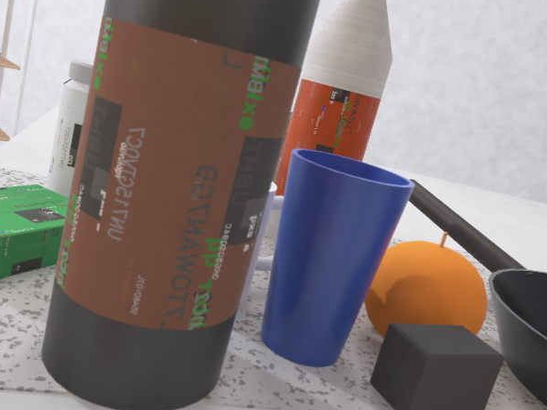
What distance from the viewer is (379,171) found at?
1.074ft

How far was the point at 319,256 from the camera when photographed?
0.284m

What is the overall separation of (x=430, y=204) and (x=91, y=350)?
411 mm

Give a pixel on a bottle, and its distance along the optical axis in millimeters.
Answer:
[346, 64], 461 millimeters

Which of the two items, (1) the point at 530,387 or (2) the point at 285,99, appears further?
(1) the point at 530,387

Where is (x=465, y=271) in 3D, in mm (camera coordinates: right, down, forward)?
(116, 40, 333)

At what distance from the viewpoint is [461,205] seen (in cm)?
102.0

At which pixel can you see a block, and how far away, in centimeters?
[435,371], 27.4 centimeters

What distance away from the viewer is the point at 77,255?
0.727ft

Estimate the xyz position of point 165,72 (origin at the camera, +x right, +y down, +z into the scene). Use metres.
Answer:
(-0.039, -0.048, 0.195)

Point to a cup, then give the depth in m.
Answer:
[327, 252], 0.282 m

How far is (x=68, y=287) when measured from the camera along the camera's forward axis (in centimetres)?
22.7

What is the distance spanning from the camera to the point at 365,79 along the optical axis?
46.6 cm

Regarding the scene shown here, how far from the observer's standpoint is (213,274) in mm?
225

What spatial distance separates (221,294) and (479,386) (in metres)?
0.155

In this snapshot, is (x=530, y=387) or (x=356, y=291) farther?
(x=530, y=387)

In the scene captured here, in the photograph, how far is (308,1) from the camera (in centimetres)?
21.0

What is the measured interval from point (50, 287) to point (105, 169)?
136 millimetres

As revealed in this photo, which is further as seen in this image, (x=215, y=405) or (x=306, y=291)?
(x=306, y=291)
